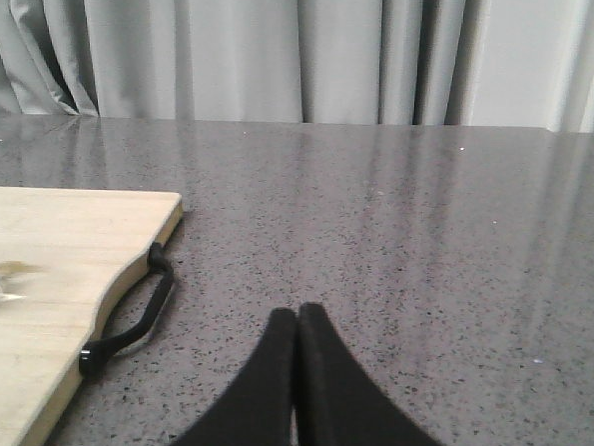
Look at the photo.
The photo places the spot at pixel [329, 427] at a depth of 3 inches.
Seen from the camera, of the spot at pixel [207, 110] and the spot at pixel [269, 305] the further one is the spot at pixel [207, 110].
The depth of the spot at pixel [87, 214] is 14 inches.
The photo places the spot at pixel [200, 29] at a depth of 27 inches.
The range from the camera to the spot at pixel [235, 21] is 26 inches.
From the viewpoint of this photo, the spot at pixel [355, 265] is 13 inches away.
